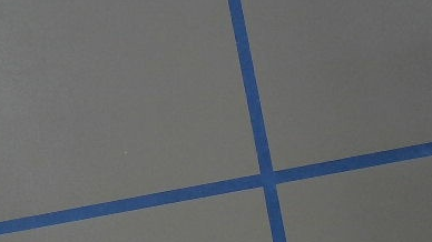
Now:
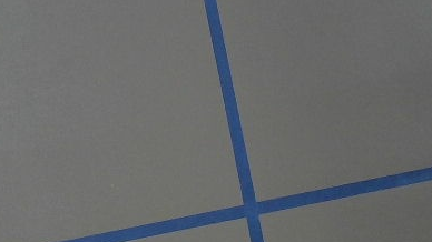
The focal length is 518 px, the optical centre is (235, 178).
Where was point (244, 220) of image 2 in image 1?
[261, 189]
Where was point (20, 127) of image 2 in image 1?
[31, 92]
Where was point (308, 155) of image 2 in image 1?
[328, 124]
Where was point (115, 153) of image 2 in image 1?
[128, 120]
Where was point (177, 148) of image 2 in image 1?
[193, 115]
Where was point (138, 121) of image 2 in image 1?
[153, 87]
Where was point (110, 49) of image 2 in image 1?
[125, 14]
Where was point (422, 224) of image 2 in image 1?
out of view
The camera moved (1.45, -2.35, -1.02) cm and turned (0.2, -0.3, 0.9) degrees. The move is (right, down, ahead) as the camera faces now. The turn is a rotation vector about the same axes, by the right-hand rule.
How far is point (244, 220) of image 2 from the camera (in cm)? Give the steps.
In image 1: (261, 189)
Lens distortion: small
With the camera's turn undone = (261, 189) rotated by (-0.2, 0.3, -0.9) degrees = (264, 190)
Parallax in y = 190 − 220 = -30 px
Pixels from centre = 190 − 178 = 12 px
Depth = (focal length × move down − pixels from centre × move ahead) ÷ parallax = (518 × (-2.35) − 12 × (-1.02)) ÷ (-30) = (-1217.3 − (-12.24)) ÷ (-30) = -1205.06 ÷ (-30) = 40.2 cm
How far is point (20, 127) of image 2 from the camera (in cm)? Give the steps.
In image 1: (31, 92)
Lens distortion: small
With the camera's turn undone = (31, 92) rotated by (-0.2, 0.3, -0.9) degrees = (33, 97)
Parallax in y = 97 − 127 = -30 px
Pixels from centre = 97 − 178 = -81 px
Depth = (focal length × move down − pixels from centre × move ahead) ÷ parallax = (518 × (-2.35) − (-81) × (-1.02)) ÷ (-30) = (-1217.3 − 82.62) ÷ (-30) = -1299.92 ÷ (-30) = 43.3 cm
